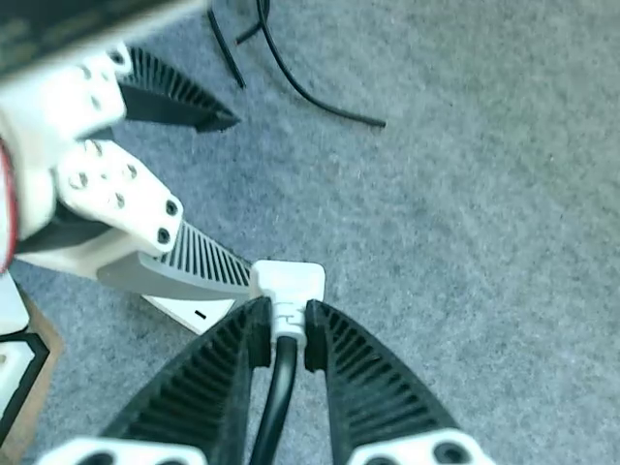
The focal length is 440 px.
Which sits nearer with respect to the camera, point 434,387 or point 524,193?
point 434,387

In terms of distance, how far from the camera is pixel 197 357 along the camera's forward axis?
0.098m

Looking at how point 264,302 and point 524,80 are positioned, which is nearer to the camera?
point 264,302

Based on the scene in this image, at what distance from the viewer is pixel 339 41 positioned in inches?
11.64

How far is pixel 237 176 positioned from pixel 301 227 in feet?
0.164

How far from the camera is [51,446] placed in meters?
0.218

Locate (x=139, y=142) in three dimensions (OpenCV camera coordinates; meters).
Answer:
(-0.110, -0.055, 0.265)

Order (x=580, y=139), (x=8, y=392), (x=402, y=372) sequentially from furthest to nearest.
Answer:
(x=580, y=139)
(x=8, y=392)
(x=402, y=372)

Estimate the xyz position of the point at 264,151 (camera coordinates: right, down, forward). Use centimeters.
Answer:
(-3.5, -5.1, 27.2)

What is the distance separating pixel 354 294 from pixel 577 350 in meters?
0.141

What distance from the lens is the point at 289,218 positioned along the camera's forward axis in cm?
26.3

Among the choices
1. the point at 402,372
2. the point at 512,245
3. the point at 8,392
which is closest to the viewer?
the point at 402,372

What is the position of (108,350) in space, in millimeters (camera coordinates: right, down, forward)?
(-113, 62, 233)

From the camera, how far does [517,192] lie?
0.940ft

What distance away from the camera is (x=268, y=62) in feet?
0.942

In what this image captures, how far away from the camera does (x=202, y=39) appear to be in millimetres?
286

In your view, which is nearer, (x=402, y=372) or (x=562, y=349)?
(x=402, y=372)

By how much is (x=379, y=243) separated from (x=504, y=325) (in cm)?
8.9

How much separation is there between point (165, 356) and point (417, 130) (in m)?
0.206

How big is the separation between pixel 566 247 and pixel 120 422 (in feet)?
0.923

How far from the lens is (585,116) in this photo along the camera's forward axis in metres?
0.307

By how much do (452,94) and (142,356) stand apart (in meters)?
0.252

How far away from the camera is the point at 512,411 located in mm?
251
